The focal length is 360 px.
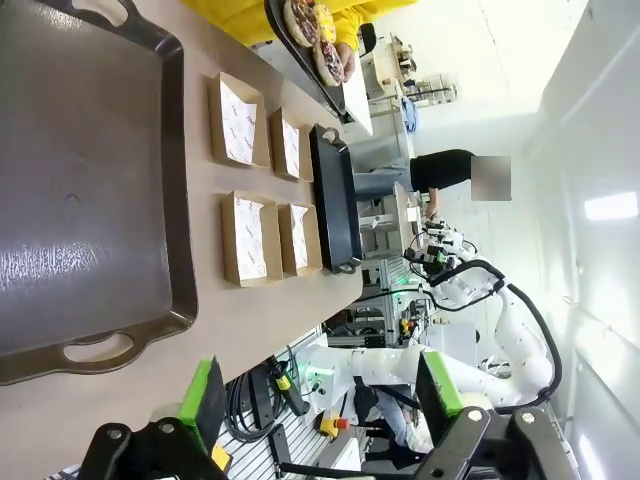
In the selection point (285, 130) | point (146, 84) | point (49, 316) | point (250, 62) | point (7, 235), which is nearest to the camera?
point (7, 235)

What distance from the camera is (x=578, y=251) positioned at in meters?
2.888

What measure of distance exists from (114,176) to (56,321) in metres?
0.167

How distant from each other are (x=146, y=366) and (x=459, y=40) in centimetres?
523.5

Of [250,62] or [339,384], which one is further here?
[339,384]

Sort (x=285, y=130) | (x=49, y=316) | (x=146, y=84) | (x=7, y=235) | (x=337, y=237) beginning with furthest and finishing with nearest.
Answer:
(x=337, y=237)
(x=285, y=130)
(x=146, y=84)
(x=49, y=316)
(x=7, y=235)

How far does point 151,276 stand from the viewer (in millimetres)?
389

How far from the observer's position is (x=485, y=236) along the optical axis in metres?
4.338

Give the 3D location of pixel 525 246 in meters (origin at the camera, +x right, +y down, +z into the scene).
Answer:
(2.626, 0.021, 4.119)

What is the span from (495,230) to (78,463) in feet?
15.592

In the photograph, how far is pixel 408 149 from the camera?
360.5 cm

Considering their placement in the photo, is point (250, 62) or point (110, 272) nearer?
point (110, 272)

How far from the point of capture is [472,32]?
13.312 ft

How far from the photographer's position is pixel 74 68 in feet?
0.949

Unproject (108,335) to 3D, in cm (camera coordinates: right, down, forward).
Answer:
(-21.5, 9.2, 31.8)

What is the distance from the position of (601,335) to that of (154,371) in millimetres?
3360

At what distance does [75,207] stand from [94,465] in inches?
12.08

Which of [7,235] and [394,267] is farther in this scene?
[394,267]

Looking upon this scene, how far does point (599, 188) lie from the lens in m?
2.283

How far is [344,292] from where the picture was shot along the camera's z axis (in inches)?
40.00

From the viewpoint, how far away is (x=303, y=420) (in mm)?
991

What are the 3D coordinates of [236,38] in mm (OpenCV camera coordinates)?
(-169, -420, 643)

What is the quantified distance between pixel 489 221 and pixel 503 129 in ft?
3.914
